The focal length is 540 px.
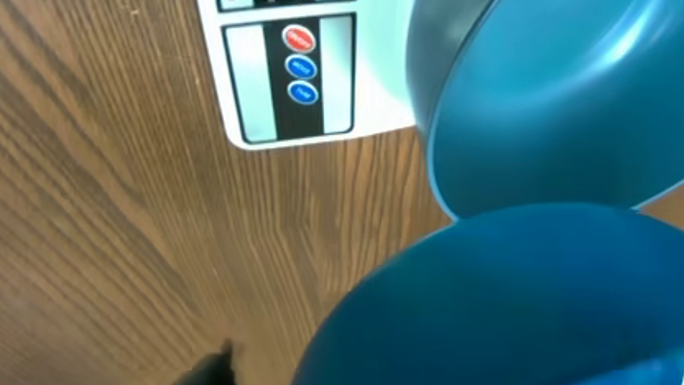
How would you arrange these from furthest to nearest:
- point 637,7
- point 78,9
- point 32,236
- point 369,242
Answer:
point 369,242
point 32,236
point 637,7
point 78,9

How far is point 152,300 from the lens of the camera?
0.363 metres

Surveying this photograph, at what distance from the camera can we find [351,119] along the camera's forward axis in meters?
0.267

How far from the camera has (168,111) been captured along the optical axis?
255 millimetres

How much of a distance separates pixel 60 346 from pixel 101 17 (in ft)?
0.844

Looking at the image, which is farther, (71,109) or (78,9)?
(71,109)

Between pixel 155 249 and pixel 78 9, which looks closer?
pixel 78 9

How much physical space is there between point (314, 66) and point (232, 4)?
4.6cm

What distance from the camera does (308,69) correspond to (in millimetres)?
239

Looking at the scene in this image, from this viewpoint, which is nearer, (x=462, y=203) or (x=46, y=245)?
(x=462, y=203)

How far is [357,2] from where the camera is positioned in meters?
0.218

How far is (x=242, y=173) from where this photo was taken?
301 millimetres

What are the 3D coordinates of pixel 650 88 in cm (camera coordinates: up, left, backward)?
(4.9, -14.5, -24.7)

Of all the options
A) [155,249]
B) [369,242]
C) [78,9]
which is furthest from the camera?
[369,242]

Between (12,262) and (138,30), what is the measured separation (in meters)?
0.164

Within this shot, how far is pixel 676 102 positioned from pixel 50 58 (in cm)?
27.3

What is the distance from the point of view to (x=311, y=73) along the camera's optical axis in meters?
0.240

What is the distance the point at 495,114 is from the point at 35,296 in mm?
287

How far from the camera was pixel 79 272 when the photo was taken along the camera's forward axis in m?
0.321

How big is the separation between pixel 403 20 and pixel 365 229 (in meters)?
0.180

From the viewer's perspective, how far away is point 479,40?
0.232 metres

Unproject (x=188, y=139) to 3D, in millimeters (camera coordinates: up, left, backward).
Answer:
(27, 78, -272)

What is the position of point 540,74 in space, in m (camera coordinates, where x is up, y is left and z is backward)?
(0.056, -0.095, -0.254)
